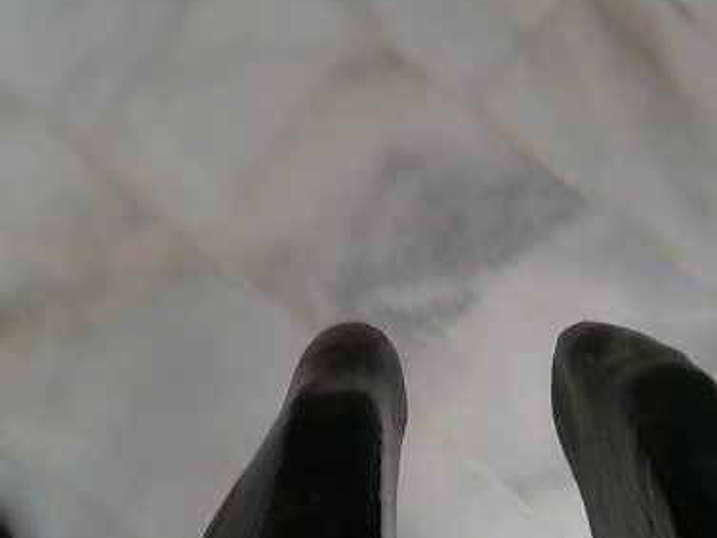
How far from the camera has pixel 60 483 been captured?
2.165 ft

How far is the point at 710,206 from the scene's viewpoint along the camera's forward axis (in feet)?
2.29

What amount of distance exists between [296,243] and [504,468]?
27.0 cm

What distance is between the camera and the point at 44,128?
759 millimetres

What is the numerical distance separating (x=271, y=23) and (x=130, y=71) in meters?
0.15

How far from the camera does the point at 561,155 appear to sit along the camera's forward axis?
2.312 feet

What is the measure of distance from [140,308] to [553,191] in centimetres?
38.6

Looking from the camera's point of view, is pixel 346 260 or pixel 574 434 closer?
pixel 574 434

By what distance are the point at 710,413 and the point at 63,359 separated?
0.68 metres

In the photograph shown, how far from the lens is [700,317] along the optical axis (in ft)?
2.20

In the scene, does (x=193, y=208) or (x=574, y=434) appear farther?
(x=193, y=208)

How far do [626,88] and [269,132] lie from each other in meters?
0.34

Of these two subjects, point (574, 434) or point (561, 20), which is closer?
point (574, 434)

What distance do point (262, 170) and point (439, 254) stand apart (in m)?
0.18

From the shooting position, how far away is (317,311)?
683mm

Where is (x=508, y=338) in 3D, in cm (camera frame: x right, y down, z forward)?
(13.2, 6.2, 67.3)

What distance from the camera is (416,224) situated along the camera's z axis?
0.70 metres

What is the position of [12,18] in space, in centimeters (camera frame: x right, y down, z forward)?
(-36.5, -26.4, 83.6)

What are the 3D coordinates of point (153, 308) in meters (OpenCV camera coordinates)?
(-0.181, 0.036, 0.687)

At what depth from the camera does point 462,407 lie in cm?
66.3

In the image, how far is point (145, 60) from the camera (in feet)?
2.52
